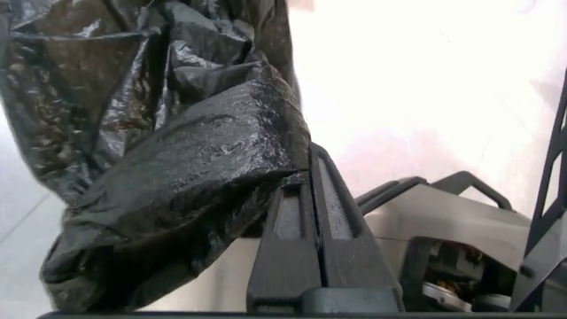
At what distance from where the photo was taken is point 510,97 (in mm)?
879

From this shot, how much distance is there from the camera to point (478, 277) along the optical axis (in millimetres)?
515

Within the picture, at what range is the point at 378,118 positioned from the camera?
69.3cm

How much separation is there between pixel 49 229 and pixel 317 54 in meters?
0.61

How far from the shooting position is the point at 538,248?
0.29m

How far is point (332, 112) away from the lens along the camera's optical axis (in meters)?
0.66

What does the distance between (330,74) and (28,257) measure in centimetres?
65.1

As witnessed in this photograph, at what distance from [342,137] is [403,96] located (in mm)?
214

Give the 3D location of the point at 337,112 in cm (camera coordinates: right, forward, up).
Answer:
(13.1, 65.9, 10.9)

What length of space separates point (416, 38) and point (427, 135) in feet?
0.86

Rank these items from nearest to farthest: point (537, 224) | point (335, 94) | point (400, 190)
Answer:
1. point (537, 224)
2. point (400, 190)
3. point (335, 94)

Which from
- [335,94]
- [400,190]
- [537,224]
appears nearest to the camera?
[537,224]

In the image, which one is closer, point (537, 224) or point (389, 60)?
point (537, 224)

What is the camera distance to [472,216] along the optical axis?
448mm

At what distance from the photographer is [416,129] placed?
72.7cm

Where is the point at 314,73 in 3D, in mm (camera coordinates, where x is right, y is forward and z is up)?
(75, 649, 197)

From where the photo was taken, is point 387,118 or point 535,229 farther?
point 387,118

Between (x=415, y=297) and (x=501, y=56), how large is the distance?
86.9 cm

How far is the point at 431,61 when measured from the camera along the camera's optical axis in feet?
2.54

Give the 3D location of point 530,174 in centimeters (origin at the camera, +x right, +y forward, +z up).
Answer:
(76.6, 87.9, -4.1)

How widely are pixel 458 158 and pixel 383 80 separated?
0.983ft

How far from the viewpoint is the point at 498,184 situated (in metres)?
0.82

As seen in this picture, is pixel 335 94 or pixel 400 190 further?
pixel 335 94
